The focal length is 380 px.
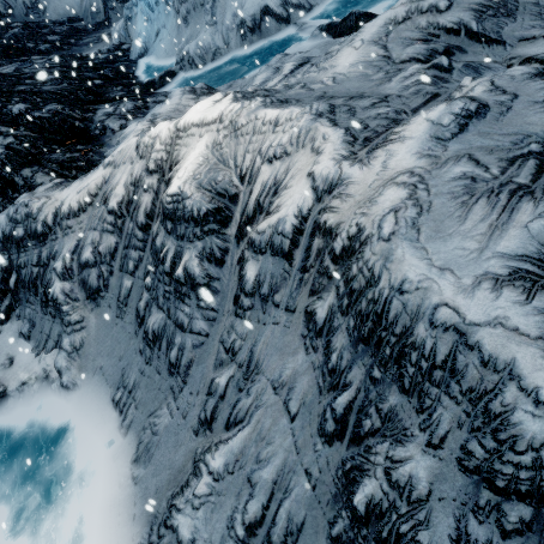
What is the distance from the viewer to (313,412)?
9.12ft

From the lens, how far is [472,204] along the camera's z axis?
245cm

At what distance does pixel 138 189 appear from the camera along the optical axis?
230 inches

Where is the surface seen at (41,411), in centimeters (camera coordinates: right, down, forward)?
(-342, 213, 604)

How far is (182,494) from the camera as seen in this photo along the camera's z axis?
339 centimetres

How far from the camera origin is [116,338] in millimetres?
5520

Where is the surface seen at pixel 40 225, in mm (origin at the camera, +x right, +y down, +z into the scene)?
(-3806, -728, 6954)

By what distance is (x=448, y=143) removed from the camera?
2.99 meters

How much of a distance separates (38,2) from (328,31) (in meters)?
20.1

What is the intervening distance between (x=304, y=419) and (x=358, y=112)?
3.23 metres

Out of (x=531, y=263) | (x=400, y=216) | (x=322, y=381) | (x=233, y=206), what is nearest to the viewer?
(x=531, y=263)

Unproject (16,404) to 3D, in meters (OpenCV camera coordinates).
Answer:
(-3.92, 2.08, 6.28)

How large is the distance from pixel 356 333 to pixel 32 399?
574 cm

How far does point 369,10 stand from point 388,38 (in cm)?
382

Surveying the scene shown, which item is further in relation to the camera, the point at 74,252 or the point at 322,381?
the point at 74,252

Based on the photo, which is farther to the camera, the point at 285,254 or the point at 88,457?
the point at 88,457

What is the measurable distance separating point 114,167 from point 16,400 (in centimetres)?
397

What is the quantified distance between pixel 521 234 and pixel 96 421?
5.33 metres

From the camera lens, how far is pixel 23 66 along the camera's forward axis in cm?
1482

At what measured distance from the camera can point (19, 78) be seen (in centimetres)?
1276

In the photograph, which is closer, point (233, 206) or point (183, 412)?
point (183, 412)

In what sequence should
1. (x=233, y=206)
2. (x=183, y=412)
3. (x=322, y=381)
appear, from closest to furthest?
(x=322, y=381) < (x=183, y=412) < (x=233, y=206)

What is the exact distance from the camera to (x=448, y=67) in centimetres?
481
